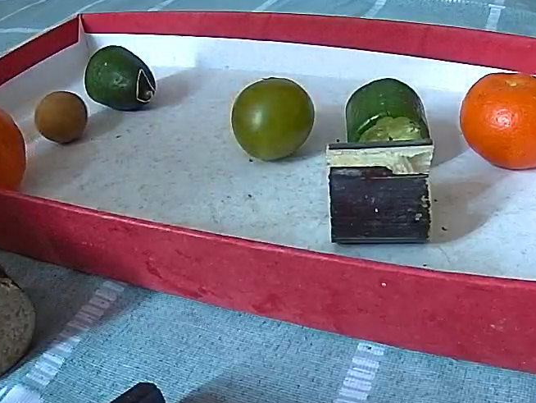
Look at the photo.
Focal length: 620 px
(1) In the camera's image, would moving the dark green fruit at (119, 75) straight to the left head it toward the eggplant chunk?
Solution: No
(2) Splitting the image down the middle and listing items per half, on which half's list, left or right, does the eggplant chunk not appear?
Solution: Left
(3) In a swap of the small brown fruit at (61, 116) and the green tomato at (272, 119), is the green tomato at (272, 119)'s trip across the image toward the left or right?
Solution: Left
(4) Which vertical rule-of-thirds line is the dark green fruit at (119, 75) nearer to: right or left?
Solution: Left
(5) In which direction, right or left, would the small brown fruit at (61, 116) travel across the frame if it were taken away from the middle?
Solution: Left
(6) With y measured downward from the top of the image, whose center has the lower y number, the eggplant chunk or the small brown fruit at (61, 116)?
Solution: The small brown fruit
